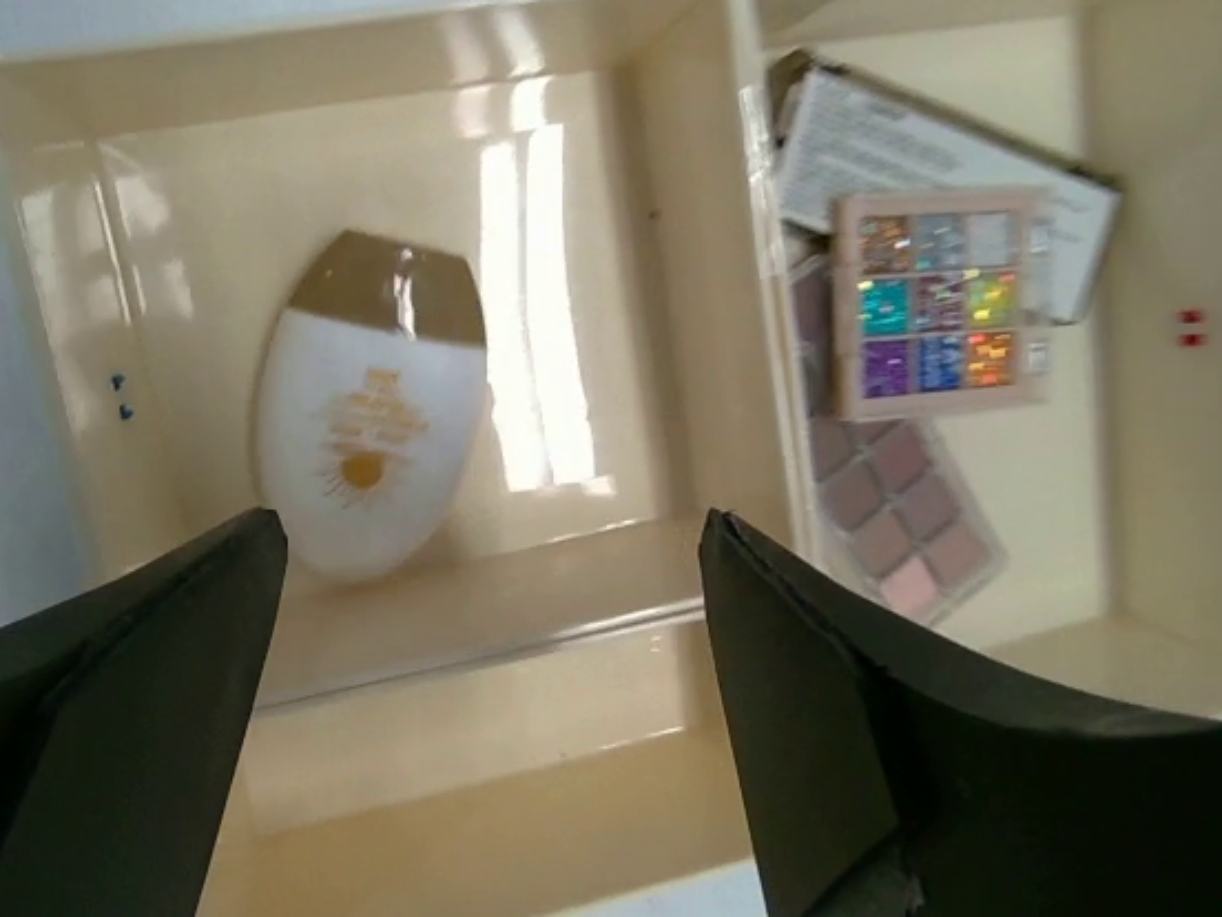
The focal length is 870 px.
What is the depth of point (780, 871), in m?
0.105
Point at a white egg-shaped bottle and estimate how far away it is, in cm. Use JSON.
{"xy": [377, 359], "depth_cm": 24.1}
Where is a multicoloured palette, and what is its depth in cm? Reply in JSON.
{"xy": [937, 333], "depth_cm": 27.4}
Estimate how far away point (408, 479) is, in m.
0.241
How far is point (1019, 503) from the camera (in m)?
0.310
